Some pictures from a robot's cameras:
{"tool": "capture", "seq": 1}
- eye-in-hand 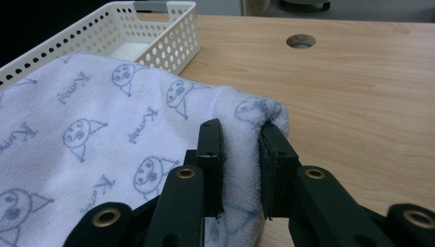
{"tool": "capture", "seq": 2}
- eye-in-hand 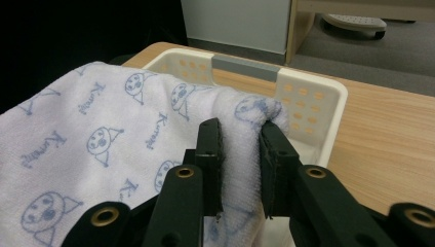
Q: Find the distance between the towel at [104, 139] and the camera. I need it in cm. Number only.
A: 15.0
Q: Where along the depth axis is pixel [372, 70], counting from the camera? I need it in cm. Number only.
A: 125.3
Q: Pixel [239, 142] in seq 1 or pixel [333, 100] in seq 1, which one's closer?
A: pixel [239, 142] in seq 1
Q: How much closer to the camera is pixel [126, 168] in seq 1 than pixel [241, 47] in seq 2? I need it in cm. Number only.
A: 132.3
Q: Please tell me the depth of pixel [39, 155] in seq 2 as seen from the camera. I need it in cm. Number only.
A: 12.9
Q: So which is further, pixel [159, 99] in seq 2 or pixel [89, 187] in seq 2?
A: pixel [159, 99] in seq 2
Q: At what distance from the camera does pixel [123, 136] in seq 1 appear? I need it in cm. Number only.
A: 12.3
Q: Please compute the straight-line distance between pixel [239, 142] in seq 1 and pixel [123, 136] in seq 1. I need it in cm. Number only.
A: 7.1
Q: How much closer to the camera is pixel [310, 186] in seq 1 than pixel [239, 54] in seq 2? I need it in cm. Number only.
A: 141.0
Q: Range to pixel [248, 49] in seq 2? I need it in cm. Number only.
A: 142.8
